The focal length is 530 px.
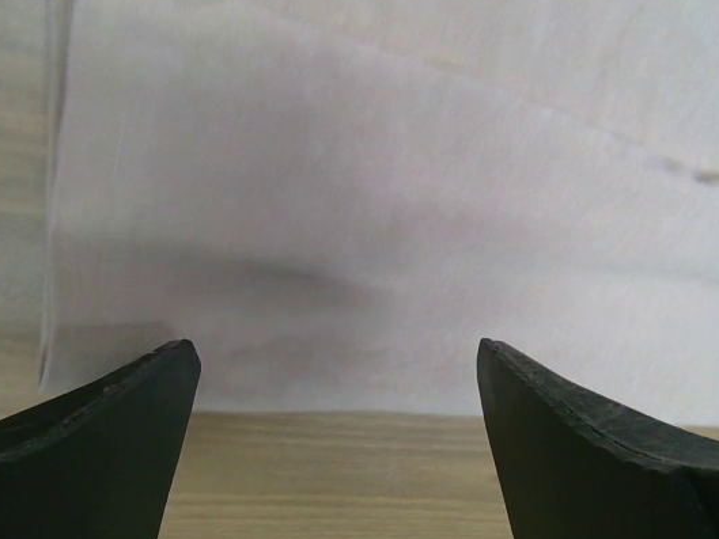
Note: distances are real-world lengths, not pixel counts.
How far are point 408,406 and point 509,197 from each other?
0.277ft

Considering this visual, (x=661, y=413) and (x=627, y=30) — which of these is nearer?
(x=627, y=30)

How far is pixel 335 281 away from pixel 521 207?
0.229ft

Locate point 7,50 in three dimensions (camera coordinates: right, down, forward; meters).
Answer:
(-0.090, -0.056, 0.136)

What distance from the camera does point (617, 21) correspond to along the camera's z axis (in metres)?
0.176

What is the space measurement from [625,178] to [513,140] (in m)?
0.049

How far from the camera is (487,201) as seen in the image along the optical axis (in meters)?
0.182

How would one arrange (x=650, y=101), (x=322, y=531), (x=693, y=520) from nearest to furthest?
(x=693, y=520) < (x=650, y=101) < (x=322, y=531)

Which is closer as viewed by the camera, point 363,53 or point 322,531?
point 363,53

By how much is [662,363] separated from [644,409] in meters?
0.023

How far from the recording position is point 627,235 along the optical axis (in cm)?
20.1

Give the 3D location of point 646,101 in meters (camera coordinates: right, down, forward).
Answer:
(0.100, -0.059, 0.187)

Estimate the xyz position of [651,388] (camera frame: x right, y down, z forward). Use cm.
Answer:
(12.6, 5.2, 22.7)

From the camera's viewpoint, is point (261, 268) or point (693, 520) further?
point (261, 268)

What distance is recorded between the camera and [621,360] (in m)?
0.218

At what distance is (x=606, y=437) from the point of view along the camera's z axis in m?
0.078

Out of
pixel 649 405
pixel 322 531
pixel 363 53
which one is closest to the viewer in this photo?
pixel 363 53

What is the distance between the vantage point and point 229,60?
0.150m

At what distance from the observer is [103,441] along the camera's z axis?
0.095 m

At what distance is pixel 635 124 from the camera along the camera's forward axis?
0.188 meters

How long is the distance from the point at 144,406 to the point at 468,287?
0.383 feet

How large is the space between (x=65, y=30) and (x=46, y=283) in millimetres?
69

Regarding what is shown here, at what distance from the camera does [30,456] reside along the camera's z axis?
0.074 metres
